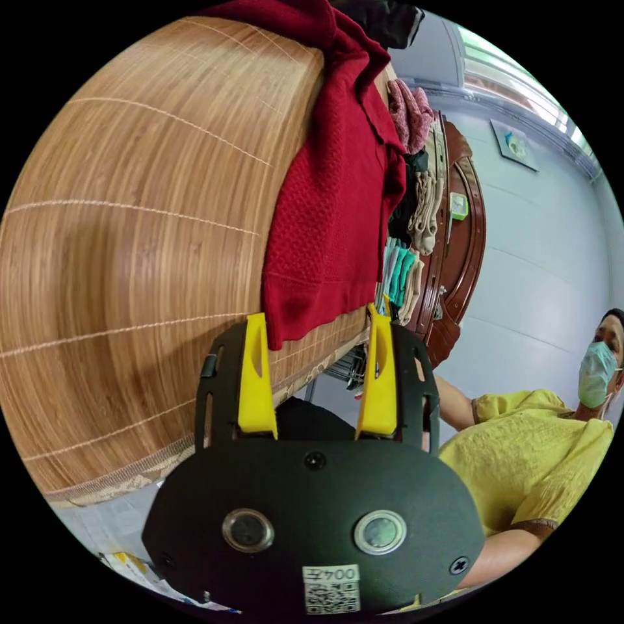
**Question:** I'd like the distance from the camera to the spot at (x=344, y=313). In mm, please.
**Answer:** 502

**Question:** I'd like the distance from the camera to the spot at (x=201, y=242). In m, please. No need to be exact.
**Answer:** 0.13

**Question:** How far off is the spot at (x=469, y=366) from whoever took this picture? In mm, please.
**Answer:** 1380

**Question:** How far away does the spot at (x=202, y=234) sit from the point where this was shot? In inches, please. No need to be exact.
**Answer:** 5

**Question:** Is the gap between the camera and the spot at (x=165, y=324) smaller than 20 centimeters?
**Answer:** Yes.

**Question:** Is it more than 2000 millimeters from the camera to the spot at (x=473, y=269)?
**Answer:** No.

